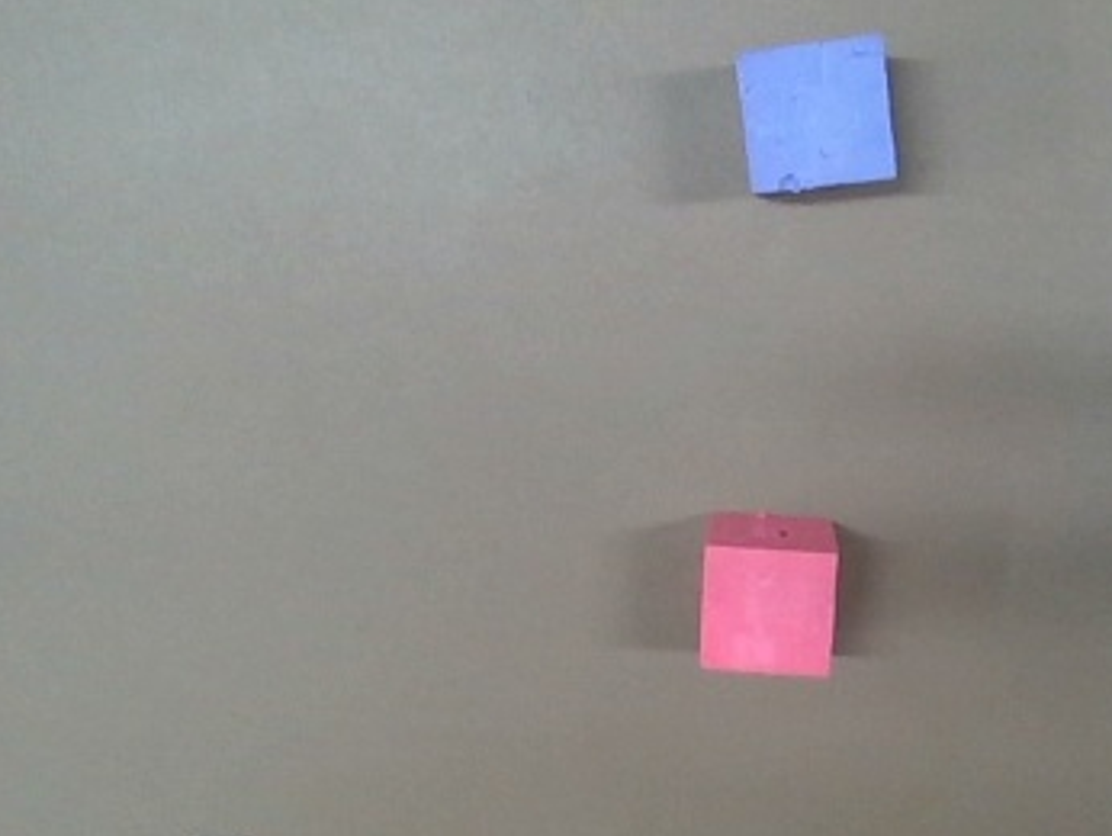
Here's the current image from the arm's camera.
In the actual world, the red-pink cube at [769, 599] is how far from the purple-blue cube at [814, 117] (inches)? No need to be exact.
8
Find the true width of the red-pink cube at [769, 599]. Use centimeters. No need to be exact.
6
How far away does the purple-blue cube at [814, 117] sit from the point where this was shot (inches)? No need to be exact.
21
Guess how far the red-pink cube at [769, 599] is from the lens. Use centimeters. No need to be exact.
56
